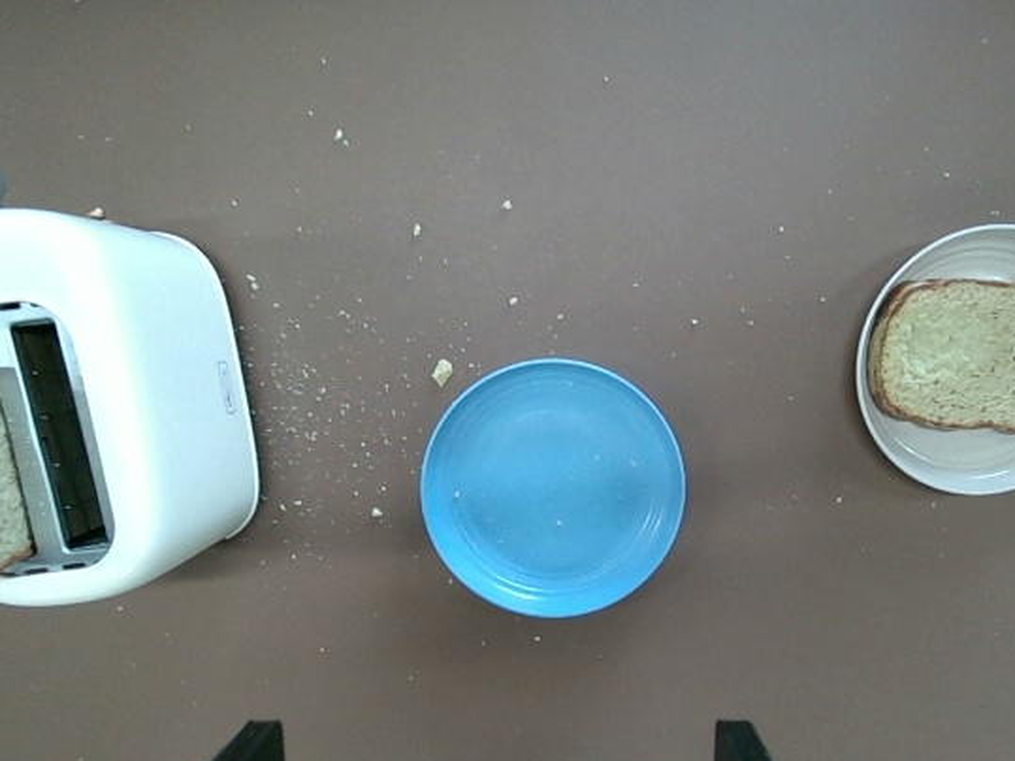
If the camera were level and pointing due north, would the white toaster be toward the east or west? west
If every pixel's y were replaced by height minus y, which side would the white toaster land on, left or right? left
